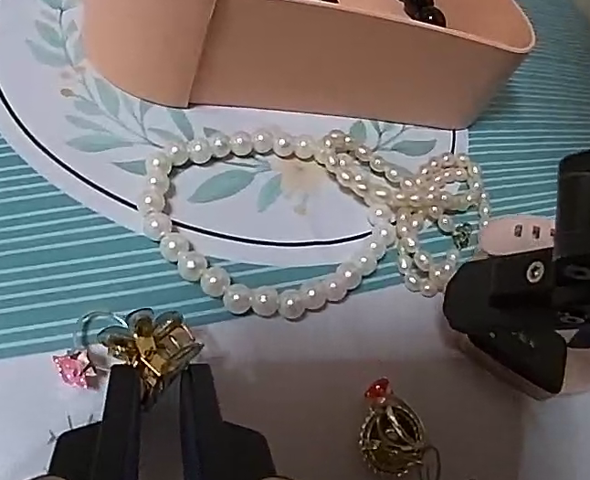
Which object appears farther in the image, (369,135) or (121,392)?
(369,135)

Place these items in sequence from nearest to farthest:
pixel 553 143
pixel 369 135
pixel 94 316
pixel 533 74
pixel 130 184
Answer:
pixel 94 316 → pixel 130 184 → pixel 369 135 → pixel 553 143 → pixel 533 74

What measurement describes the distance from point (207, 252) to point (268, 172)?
0.038 meters

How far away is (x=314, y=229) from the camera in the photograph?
173 millimetres

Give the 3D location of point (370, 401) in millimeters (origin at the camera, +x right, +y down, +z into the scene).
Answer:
(22, 43, 149)

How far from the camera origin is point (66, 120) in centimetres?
16.2

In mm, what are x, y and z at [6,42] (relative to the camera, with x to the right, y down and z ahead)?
(-98, -71, 171)

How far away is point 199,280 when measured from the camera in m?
0.146

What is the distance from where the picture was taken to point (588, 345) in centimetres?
17.2

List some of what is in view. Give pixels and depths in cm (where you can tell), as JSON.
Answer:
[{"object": "small pink charm", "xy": [72, 368], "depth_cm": 12.1}, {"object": "pink organizer tray", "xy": [335, 61], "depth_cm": 17.9}, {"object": "gold flower earring", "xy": [152, 340], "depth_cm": 12.5}, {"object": "pearl necklace", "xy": [280, 217]}, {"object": "gold round pendant", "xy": [392, 432], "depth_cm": 14.1}]

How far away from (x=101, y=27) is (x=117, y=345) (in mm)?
101

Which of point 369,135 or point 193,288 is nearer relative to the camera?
point 193,288

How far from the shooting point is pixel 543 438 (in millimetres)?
165

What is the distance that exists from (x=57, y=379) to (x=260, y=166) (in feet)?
0.301

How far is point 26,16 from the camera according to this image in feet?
0.595

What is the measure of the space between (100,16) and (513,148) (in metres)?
0.179

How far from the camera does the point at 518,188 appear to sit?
8.80 inches

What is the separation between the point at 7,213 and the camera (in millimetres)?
139
